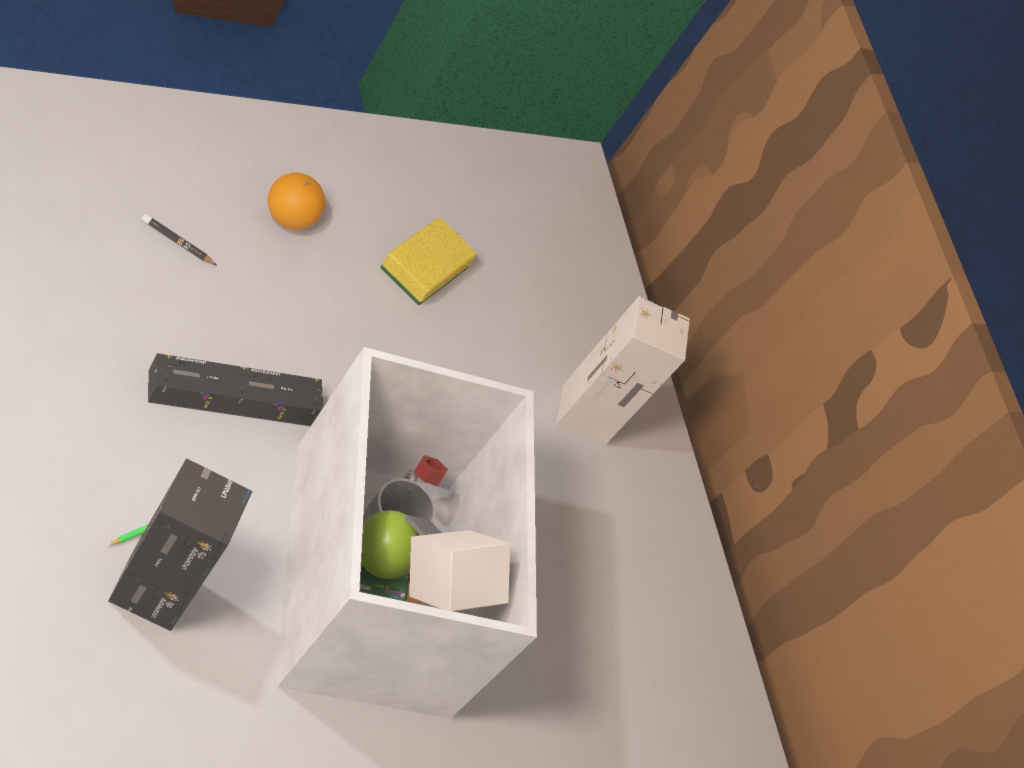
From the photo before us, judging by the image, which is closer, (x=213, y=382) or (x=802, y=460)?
(x=213, y=382)

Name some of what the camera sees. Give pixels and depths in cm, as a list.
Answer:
- nut [430, 470]: 192.6 cm

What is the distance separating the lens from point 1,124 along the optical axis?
6.709 ft

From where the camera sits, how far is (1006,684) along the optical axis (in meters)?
1.798

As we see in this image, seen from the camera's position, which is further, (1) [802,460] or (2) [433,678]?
(1) [802,460]

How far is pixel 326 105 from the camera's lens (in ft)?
10.902

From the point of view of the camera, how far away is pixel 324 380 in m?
2.050

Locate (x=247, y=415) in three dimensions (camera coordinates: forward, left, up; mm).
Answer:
(1970, 305, -36)

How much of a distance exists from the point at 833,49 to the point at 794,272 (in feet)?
0.914

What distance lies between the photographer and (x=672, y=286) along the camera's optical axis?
239.4cm

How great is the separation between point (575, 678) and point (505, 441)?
29.9cm

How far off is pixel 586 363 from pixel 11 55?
145.1cm

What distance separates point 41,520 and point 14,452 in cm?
8.4

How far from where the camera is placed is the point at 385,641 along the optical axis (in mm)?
1722

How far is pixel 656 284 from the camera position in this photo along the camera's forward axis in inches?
95.68

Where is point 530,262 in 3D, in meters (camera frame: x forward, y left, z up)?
(2.303, -0.025, 0.164)

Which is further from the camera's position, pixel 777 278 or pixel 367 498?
pixel 777 278

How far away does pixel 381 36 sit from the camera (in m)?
3.494
